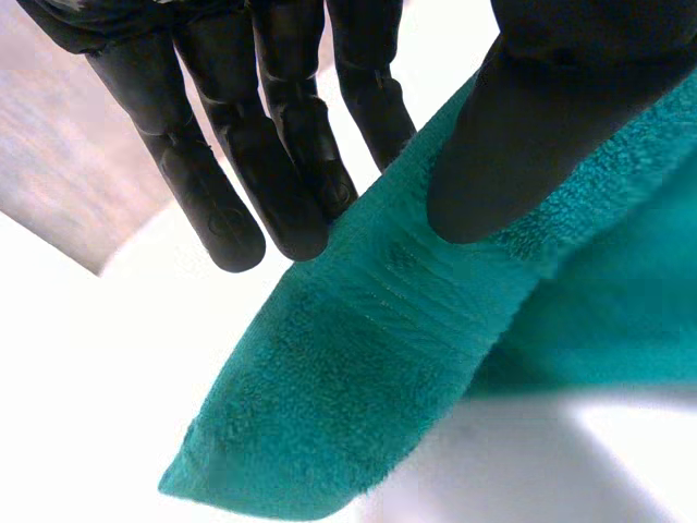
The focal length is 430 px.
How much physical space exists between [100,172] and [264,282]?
0.355m

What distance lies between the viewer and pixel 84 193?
0.625 metres

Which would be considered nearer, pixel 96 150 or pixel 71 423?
pixel 71 423

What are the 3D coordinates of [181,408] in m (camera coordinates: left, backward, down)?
(0.157, -0.398, 0.134)

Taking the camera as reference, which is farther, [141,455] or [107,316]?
[107,316]

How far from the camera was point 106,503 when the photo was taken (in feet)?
1.202

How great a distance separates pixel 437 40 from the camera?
587mm

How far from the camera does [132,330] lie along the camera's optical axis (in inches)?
19.67

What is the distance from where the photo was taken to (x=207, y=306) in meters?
0.466

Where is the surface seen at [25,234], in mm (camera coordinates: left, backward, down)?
(452, -591, -42)

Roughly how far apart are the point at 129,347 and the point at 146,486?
0.564 feet

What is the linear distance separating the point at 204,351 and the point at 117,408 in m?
0.106

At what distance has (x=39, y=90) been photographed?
0.550m

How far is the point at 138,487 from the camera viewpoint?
365 millimetres

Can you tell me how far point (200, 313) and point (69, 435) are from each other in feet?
0.564

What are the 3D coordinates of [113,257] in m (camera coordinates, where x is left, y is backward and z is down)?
(0.378, -0.681, -0.012)

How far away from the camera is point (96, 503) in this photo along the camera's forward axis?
36.9 cm

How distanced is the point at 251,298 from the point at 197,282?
0.307 ft

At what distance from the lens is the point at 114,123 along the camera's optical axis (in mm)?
599

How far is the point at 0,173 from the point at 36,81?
0.450 feet
